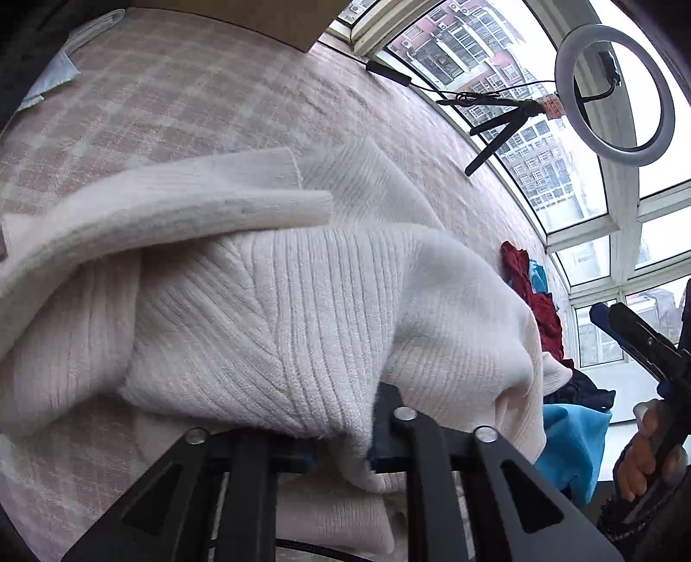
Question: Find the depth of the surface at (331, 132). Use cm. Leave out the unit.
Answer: 21.5

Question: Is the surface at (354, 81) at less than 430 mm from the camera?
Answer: Yes

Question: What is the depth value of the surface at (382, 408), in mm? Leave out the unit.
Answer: 80

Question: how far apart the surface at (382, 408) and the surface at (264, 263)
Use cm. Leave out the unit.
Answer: 5.9

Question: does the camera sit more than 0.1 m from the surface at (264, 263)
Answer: No

